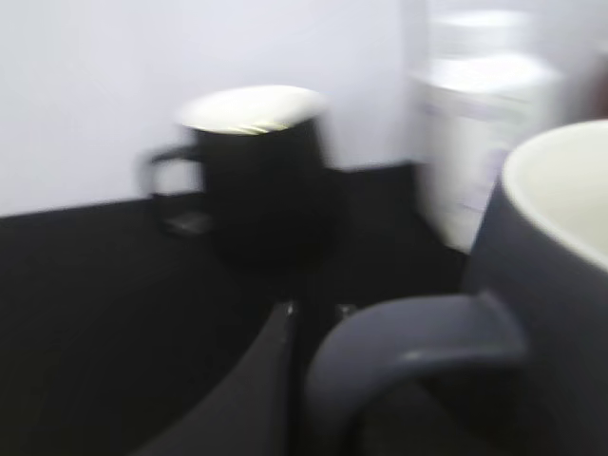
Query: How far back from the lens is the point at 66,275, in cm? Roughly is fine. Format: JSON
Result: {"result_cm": 29}
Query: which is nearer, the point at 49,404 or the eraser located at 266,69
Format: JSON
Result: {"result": null}
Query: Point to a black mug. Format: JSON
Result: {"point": [257, 171]}
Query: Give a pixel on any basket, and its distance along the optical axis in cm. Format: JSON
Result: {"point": null, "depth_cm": null}
